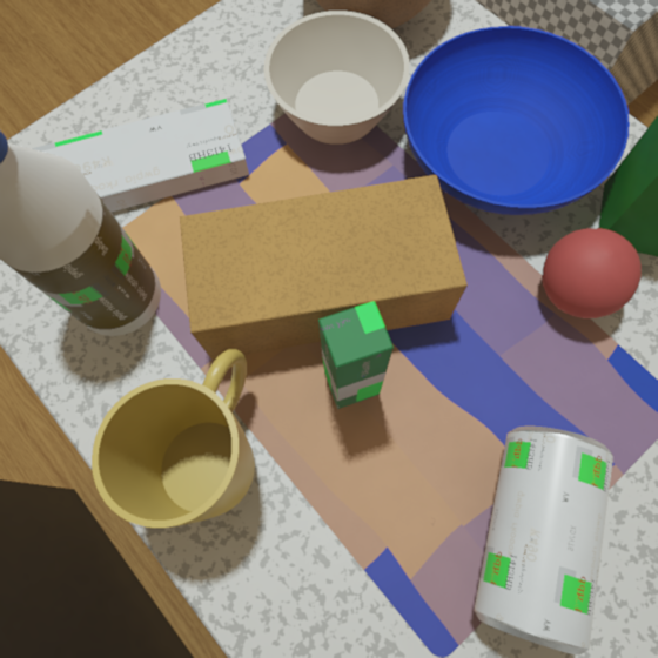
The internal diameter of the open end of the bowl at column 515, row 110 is 17.1 centimeters.
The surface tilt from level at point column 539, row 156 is 0°.
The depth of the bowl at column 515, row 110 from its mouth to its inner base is 5.2 centimeters.
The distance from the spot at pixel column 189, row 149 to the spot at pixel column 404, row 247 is 21.2 centimeters.
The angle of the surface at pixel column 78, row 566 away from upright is 0°.
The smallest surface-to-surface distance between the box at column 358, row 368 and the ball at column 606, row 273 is 14.2 centimeters.
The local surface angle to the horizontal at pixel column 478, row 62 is 52°.
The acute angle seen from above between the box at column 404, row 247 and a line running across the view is 10°.
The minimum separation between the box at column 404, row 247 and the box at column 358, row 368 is 2.0 centimeters.
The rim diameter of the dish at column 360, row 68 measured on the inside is 11.2 centimeters.
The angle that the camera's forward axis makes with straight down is 19°.
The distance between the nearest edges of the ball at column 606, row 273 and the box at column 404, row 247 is 6.9 centimeters.
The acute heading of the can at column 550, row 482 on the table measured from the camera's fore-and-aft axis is 20°.
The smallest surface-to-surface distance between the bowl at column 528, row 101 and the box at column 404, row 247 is 0.7 centimeters.
